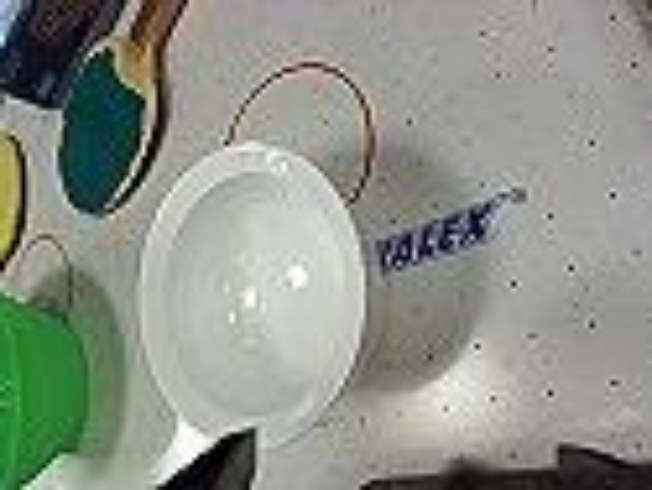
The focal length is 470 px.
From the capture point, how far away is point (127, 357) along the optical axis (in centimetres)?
40.5

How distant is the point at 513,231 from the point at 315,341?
11.9 cm

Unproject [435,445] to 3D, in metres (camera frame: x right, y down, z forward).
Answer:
(0.055, 0.102, 0.237)

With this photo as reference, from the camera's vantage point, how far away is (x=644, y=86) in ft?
0.64

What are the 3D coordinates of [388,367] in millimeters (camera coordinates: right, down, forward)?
(34, 67, 257)

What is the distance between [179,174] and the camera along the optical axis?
1.248 feet

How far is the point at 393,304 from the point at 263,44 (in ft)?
0.69

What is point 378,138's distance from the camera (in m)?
0.27

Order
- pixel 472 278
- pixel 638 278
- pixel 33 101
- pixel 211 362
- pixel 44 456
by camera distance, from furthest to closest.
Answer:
1. pixel 33 101
2. pixel 44 456
3. pixel 211 362
4. pixel 472 278
5. pixel 638 278

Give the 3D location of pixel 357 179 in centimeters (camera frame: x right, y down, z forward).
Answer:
(1.8, -3.8, 27.7)

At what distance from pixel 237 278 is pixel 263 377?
63mm

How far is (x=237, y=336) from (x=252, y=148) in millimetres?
113

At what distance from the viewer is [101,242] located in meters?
0.44

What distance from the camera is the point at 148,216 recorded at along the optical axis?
0.40 m

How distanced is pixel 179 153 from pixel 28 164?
27.8 cm

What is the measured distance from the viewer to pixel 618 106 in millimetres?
200

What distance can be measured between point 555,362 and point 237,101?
0.27 m

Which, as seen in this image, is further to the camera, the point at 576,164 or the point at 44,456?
the point at 44,456

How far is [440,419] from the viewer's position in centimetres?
23.6

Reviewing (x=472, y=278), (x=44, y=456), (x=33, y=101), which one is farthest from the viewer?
(x=33, y=101)

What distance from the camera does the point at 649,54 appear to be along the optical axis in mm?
194

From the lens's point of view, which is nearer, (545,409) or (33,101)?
(545,409)

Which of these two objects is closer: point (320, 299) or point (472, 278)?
point (472, 278)
